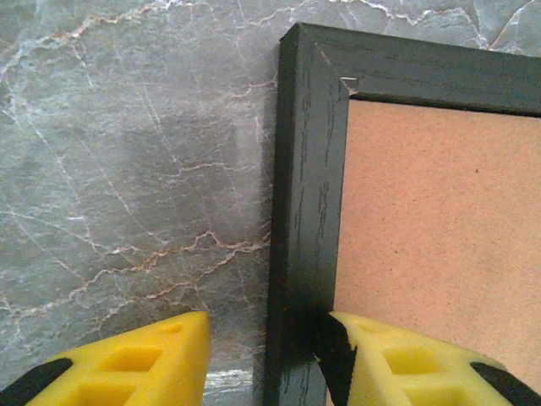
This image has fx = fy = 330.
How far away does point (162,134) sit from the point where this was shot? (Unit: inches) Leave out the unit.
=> 3.4
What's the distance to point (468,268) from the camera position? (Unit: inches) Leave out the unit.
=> 4.5
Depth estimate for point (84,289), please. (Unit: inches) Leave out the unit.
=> 3.4
